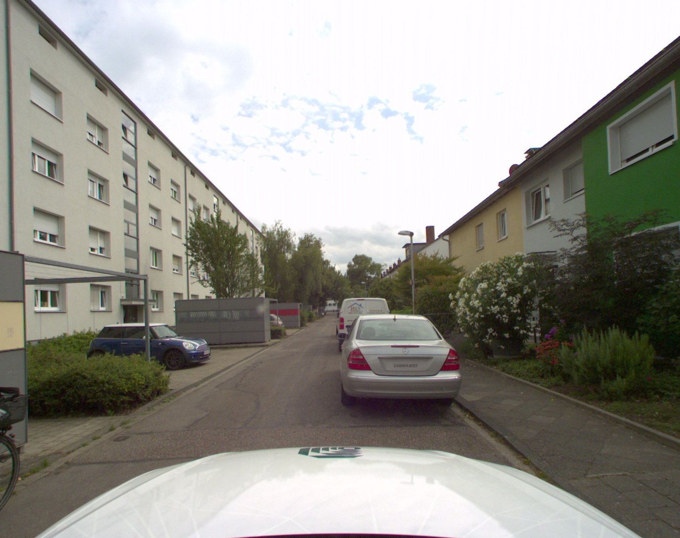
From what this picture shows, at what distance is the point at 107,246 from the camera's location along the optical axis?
1992 cm

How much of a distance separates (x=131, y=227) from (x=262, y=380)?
1914cm

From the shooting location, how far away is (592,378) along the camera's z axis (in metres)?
5.85

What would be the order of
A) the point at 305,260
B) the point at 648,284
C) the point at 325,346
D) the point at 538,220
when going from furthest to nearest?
1. the point at 305,260
2. the point at 325,346
3. the point at 538,220
4. the point at 648,284

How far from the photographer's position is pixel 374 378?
5.17 metres

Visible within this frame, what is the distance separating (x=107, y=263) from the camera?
771 inches

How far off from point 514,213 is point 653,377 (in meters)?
10.7

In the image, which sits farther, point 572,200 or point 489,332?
point 572,200

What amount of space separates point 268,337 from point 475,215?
1212 cm

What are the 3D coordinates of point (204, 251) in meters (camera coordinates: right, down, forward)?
(-8.87, -1.06, 24.45)

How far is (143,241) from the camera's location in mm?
23514

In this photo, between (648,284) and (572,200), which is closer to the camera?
(648,284)

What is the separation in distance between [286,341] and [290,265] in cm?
2867

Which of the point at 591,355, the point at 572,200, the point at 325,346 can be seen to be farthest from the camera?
the point at 325,346

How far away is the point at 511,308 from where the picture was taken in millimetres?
8719

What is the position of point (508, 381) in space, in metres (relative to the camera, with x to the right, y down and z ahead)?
(3.14, 2.11, 7.19)

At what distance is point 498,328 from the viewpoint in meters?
9.03

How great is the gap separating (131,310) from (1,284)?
829 inches

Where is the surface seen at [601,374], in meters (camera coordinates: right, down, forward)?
(3.82, 1.55, 5.66)

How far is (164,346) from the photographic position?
36.5 ft

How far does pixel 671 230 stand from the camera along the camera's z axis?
8.11 metres

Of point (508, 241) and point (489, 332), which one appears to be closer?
point (489, 332)

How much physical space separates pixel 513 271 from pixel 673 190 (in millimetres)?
3203
